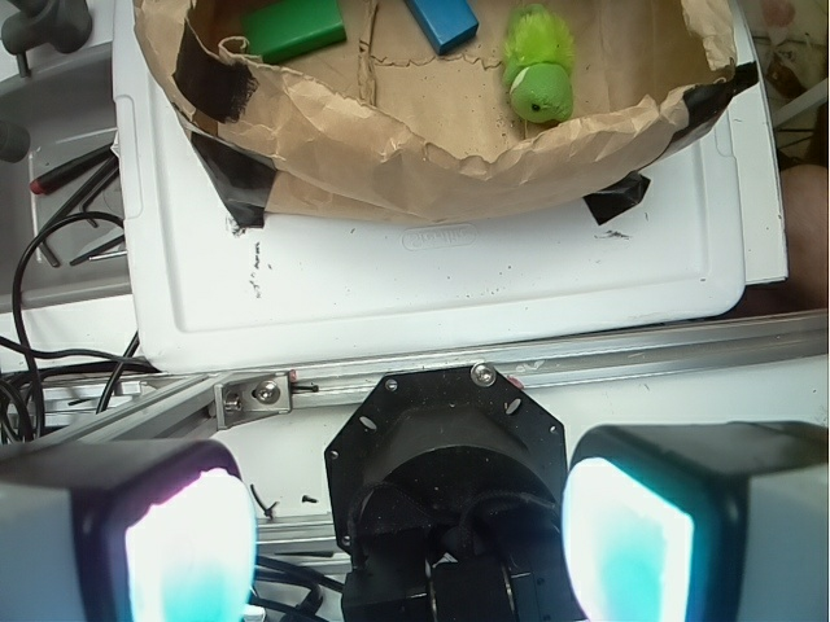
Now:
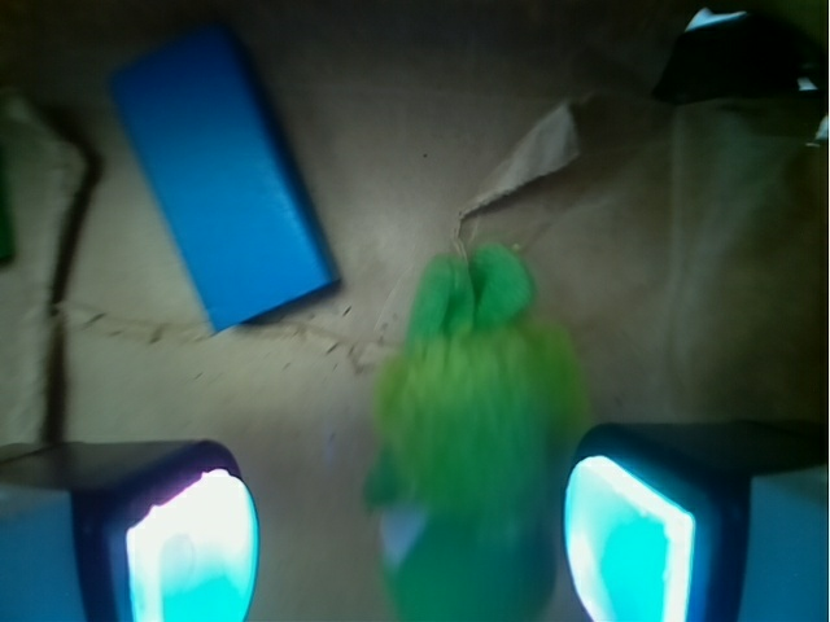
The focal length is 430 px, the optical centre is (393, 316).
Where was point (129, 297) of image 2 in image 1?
[397, 51]
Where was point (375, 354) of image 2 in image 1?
[492, 61]
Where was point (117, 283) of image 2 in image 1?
[392, 46]
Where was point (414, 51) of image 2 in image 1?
out of view
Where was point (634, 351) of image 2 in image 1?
[589, 49]
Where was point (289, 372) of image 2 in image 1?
[460, 72]
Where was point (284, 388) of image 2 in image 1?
[458, 78]
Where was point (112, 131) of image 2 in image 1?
out of view
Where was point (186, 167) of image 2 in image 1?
out of view
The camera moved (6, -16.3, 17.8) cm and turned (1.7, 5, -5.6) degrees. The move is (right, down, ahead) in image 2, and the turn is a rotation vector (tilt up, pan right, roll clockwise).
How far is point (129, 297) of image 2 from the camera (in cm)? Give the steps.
In image 1: (397, 51)
Lens distortion: too large to triangulate
Estimated depth ≈ 10.3 cm
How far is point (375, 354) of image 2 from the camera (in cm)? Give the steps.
In image 1: (492, 61)
Lens distortion: too large to triangulate
Estimated depth ≈ 10.6 cm
